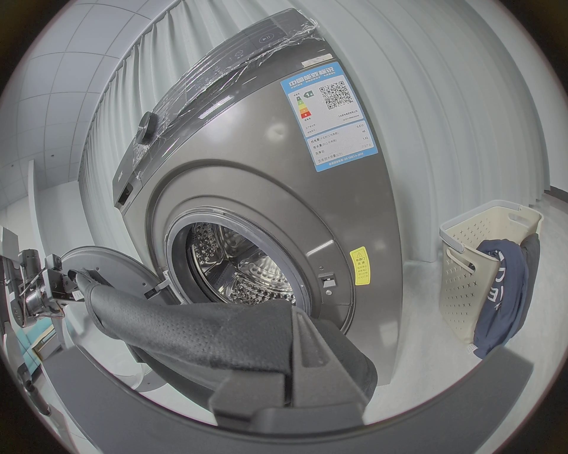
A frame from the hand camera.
**Question:** Is the separation between the point at [352, 231] and the camera under 0.34 m?
**Answer:** yep

**Question:** Which would the camera see as farther away: the point at [374, 345] or the point at [232, 103]? Answer in a sentence.
**Answer:** Between the point at [232, 103] and the point at [374, 345], the one that lies farther from the camera is the point at [374, 345].

**Question:** Which is the more distant of the point at [385, 183] and the point at [245, 252]? Answer in a sentence.
**Answer:** Of the point at [385, 183] and the point at [245, 252], the one farther from the camera is the point at [245, 252].

